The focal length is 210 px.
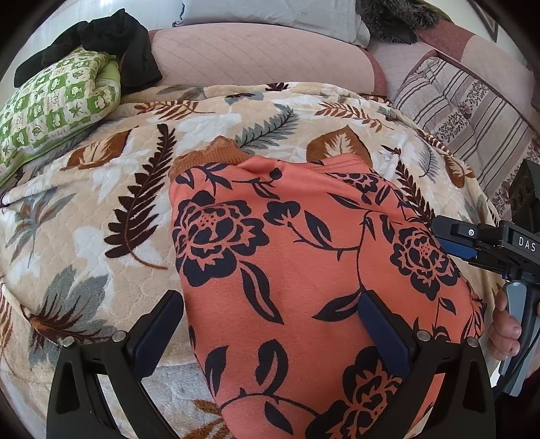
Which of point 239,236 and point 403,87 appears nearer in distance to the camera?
point 239,236

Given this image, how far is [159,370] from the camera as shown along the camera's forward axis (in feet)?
0.35

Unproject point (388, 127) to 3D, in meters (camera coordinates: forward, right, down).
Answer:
(0.390, 0.287, -0.250)

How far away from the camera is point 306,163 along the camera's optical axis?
0.23 meters

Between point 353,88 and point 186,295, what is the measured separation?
64.1 centimetres

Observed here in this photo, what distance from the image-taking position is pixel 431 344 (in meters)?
0.05

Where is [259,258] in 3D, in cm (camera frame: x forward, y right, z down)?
(11.4, -0.6, 1.5)

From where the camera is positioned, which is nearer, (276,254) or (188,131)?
(276,254)

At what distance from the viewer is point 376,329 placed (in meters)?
0.08

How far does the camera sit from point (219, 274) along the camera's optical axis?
107 millimetres

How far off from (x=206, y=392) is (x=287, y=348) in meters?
0.08

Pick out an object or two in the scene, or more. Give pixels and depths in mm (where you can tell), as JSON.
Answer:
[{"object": "brown ribbed cuff", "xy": [209, 155], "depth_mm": 163}, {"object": "pink quilted bolster", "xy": [257, 57], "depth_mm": 351}, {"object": "green patterned pillow", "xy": [50, 111]}, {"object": "striped cushion", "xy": [472, 111]}, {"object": "leaf-patterned blanket", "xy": [101, 209], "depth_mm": 177}, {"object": "grey pillow", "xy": [270, 13]}]

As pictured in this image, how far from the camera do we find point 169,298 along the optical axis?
3.70 inches

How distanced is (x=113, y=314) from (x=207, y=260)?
4.18 inches

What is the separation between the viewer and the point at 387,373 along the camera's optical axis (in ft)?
0.26

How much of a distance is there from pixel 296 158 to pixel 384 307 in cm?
22.6

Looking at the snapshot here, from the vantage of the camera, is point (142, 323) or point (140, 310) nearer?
point (142, 323)

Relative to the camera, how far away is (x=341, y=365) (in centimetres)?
8.0
